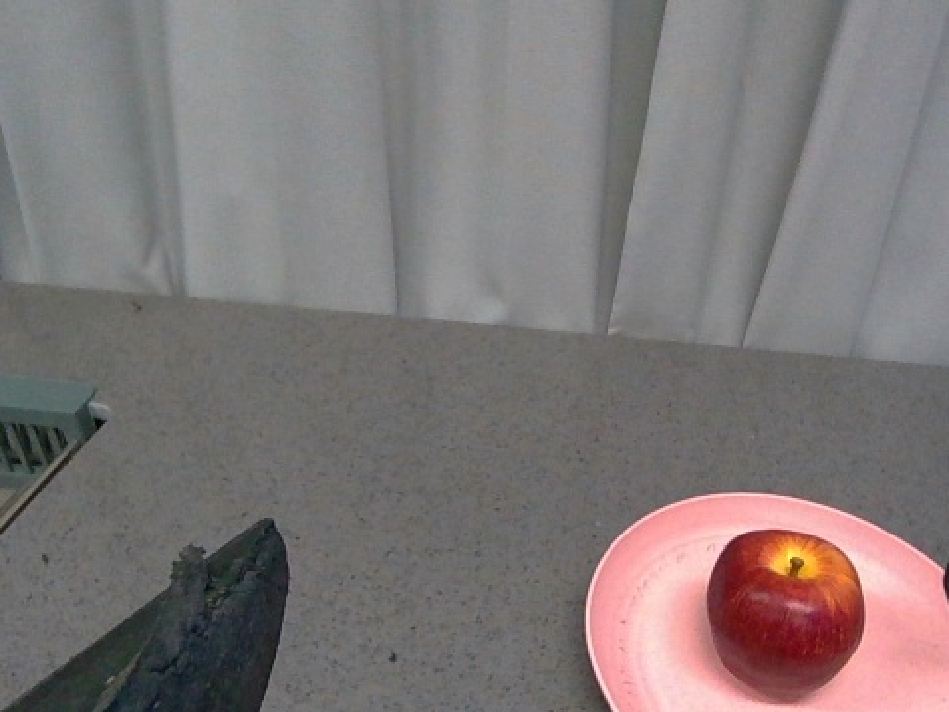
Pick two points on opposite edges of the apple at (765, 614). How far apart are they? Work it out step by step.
True span: about 7.4 cm
Endpoints: (707, 614), (862, 614)
Apparent span = 862 - 707 = 155 px
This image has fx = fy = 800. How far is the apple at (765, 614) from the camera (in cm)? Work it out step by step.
Distance = focal length * true span / apparent span = 800 * 7.4 / 155 = 38.2 cm
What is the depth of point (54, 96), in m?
0.67
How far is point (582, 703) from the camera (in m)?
0.41
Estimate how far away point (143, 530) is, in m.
0.50
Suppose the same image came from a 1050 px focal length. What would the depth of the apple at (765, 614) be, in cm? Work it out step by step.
Distance = focal length * true span / apparent span = 1050 * 7.4 / 155 = 50.1 cm
